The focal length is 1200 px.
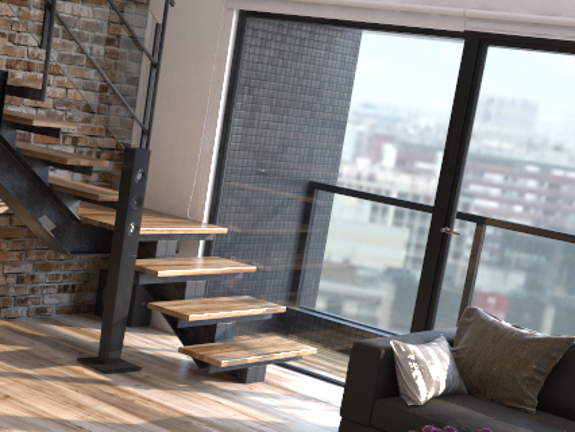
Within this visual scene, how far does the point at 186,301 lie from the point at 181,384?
0.57m

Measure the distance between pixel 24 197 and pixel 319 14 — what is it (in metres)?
1.96

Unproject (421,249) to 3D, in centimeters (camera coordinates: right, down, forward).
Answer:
(73, 19, 664)

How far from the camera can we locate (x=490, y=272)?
6.41 meters

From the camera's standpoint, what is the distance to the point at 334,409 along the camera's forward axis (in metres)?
6.36

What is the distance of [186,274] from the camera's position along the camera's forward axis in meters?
6.71

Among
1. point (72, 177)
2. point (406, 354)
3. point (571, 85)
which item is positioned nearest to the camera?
point (406, 354)

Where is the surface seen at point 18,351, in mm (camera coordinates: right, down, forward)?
(-1486, 744, 6485)

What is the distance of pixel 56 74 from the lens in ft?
23.6

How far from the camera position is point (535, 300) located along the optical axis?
6264mm

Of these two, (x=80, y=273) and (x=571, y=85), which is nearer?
(x=571, y=85)

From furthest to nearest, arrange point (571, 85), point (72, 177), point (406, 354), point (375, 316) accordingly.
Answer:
point (72, 177) > point (375, 316) > point (571, 85) > point (406, 354)

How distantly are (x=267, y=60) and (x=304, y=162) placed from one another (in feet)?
2.20

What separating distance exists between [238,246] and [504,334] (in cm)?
225

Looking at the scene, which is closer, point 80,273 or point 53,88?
point 53,88

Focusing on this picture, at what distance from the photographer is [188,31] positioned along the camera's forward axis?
7.55 m

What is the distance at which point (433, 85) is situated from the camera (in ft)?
21.7

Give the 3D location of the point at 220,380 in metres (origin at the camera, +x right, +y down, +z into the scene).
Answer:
(-0.37, 0.91, 6.60)

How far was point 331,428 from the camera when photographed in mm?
5988

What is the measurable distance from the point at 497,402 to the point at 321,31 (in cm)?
256

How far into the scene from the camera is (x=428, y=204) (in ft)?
21.7

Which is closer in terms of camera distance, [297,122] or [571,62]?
[571,62]

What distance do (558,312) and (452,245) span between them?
69cm
